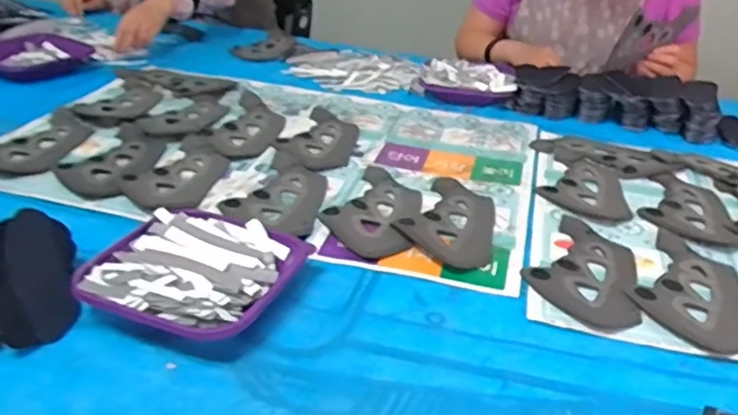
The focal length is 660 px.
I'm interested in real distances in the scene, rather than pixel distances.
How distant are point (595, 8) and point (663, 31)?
0.724 ft

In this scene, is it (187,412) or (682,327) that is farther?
(682,327)

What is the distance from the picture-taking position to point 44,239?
62.6cm

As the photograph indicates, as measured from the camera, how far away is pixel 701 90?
1.20 metres

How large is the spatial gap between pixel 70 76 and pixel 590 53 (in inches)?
41.76

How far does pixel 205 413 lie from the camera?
0.53m

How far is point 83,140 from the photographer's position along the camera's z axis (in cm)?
95.5

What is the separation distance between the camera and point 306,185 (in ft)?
2.85

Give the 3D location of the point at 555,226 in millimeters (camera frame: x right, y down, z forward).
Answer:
(237, 25, 831)

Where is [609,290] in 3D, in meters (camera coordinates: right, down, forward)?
(0.258, 0.089, 0.704)

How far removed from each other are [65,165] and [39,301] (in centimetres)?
31.0

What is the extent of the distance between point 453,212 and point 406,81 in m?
0.51

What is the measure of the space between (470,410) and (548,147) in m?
0.59

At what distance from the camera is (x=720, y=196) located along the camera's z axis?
0.93 m

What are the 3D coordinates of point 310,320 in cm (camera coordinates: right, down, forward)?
(-5.7, 11.1, 64.0)

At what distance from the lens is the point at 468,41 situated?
1.60 meters

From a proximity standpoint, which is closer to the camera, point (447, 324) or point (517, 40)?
point (447, 324)

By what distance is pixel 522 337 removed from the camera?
0.64m

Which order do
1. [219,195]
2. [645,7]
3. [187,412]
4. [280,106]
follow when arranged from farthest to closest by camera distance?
[645,7]
[280,106]
[219,195]
[187,412]

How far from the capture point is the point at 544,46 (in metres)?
1.45

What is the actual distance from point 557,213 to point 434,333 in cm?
30.8

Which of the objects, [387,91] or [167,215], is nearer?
[167,215]

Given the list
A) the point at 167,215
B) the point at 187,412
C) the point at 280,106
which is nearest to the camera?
the point at 187,412
